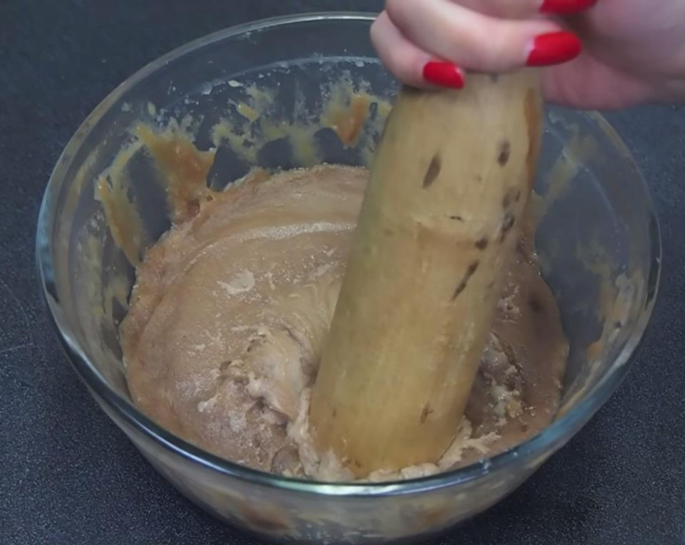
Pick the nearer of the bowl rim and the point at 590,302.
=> The bowl rim.
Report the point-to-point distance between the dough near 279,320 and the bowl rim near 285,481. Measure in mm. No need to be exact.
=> Approximately 122 millimeters.
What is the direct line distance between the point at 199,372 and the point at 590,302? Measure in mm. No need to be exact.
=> Approximately 149 millimeters.
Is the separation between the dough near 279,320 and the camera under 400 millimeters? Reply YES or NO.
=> NO.
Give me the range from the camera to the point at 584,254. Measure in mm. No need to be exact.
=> Approximately 521 millimeters.
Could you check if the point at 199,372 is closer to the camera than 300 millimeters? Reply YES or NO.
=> NO.
